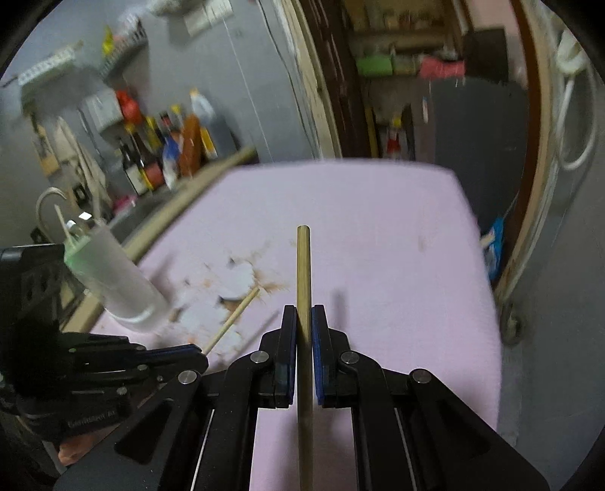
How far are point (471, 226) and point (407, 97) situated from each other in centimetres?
169.5

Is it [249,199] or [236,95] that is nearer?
[249,199]

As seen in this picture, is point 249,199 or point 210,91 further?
point 210,91

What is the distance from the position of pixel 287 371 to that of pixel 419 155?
1367mm

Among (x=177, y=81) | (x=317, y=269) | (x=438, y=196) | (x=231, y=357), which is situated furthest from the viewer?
(x=177, y=81)

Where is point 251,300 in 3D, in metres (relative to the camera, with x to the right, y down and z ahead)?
(-0.047, 0.047, 0.220)

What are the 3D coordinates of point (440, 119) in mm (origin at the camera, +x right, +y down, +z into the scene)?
(551, -523, 680)

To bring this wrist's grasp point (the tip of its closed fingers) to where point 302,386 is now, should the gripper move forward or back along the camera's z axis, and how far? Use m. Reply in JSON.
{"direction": "back", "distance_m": 0.029}

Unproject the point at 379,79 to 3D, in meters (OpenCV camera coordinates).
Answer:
(0.587, -1.287, 1.302)

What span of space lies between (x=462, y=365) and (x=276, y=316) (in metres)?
0.159

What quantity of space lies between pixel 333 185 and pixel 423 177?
0.462 feet

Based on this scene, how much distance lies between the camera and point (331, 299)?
0.196 metres

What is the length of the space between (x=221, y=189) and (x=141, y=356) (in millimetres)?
387

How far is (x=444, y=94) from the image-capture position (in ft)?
1.984

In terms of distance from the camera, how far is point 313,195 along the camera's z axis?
1.074 ft

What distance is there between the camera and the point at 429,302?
163 mm

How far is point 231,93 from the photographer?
1.868ft

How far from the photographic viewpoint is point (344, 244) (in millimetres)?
241

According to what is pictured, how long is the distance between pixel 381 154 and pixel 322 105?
1117mm

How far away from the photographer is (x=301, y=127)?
0.601 metres

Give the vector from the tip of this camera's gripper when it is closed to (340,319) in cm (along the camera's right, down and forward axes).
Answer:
(3.1, 1.8, 5.0)

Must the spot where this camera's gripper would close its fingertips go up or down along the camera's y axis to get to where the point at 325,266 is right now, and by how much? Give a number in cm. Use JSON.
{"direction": "up", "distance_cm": 2.2}

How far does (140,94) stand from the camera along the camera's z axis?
2.053 ft

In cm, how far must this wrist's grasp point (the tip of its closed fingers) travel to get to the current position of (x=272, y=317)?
7.9

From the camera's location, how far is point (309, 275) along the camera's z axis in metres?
0.131

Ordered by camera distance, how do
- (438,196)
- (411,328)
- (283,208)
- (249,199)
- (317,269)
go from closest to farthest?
(411,328) → (317,269) → (438,196) → (283,208) → (249,199)

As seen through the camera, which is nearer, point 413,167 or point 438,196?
point 438,196
